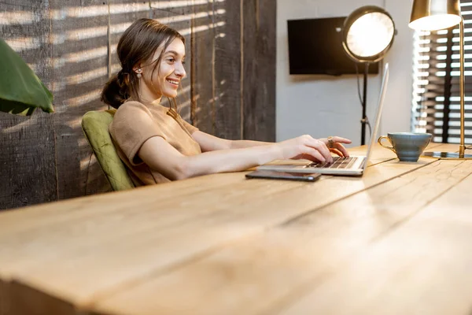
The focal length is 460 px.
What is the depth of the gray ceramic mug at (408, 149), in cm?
155.5
